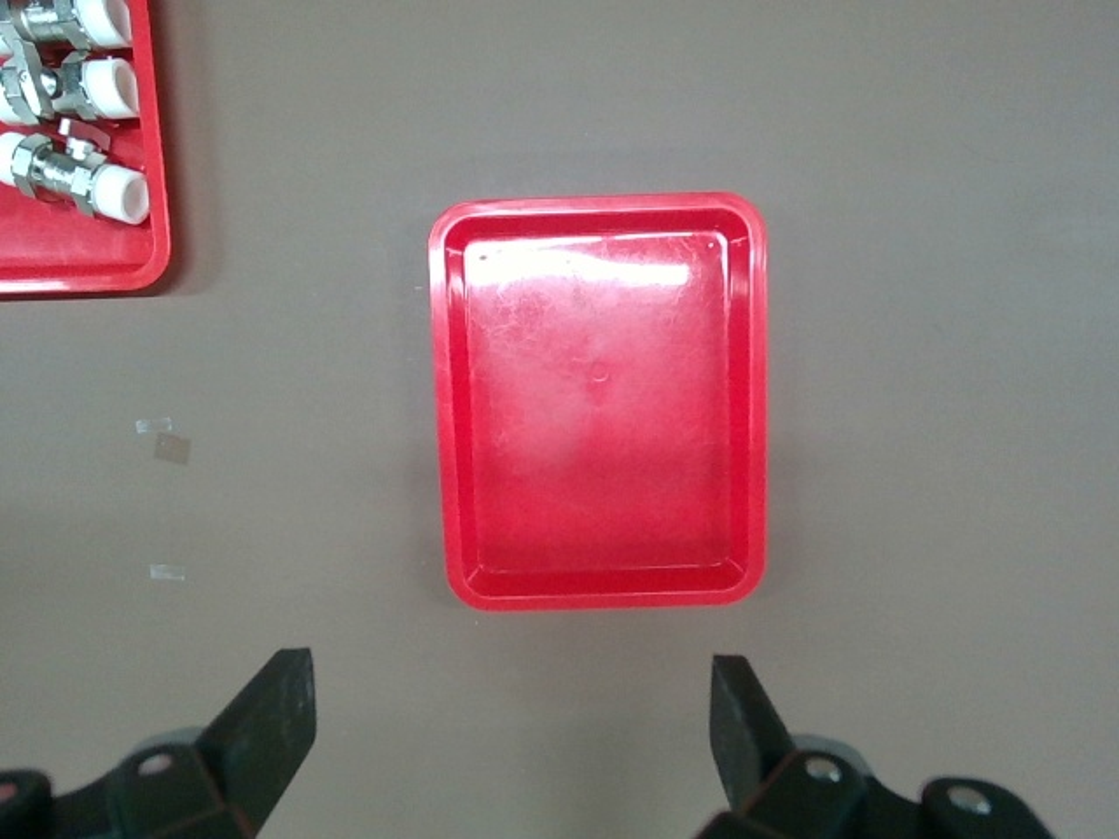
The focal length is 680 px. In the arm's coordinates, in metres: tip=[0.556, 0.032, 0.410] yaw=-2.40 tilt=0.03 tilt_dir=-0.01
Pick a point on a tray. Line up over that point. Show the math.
Tray: pixel (598, 399)
Going straight down, the gripper lands at: (558, 448)
Gap right in the image ~ 0.034 m
Gap up in the image ~ 0.041 m
Image right, in the arm's axes = (cos(yaw), sin(yaw)) = (cos(-2.40), sin(-2.40)) = (-0.737, -0.675)
Image up, in the arm's axes = (-sin(yaw), cos(yaw)) = (0.675, -0.737)
Move = gap right * image right + gap up * image up = 0.034 * (-0.737, -0.675) + 0.041 * (0.675, -0.737) = (0.003, -0.053) m
Goal = tip + move = (0.556, 0.032) + (0.003, -0.053) = (0.559, -0.021) m
Distance to move = sqrt(0.003**2 + (-0.053)**2) = 0.053 m
Lined up before moving (within 0.02 m)? 0.053 >= 0.02, so no
